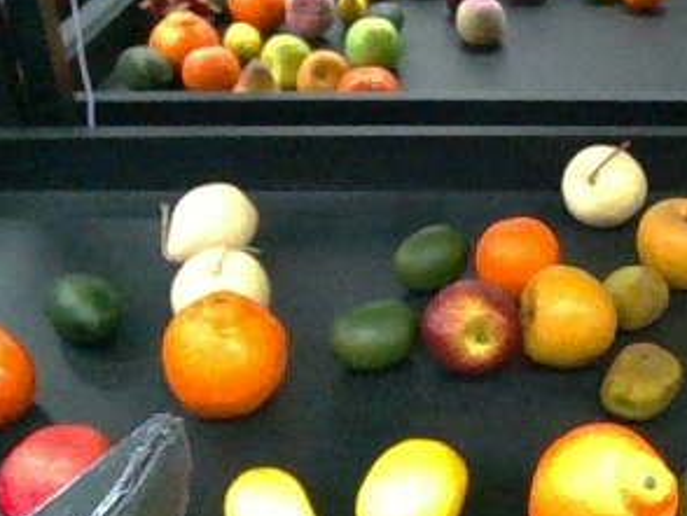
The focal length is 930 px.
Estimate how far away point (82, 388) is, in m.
0.76
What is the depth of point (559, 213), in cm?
99.7
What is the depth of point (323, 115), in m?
1.11
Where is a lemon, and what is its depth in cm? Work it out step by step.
Location: (407, 503)
Edges: (361, 484), (461, 509)
Size in the image = sqrt((461 - 361)**2 + (509 - 484)**2) = 103 px
Physical size ~ 6.8 cm
Depth = focal length * physical size / size in the image = 930 * 6.8 / 103 = 61.4 cm
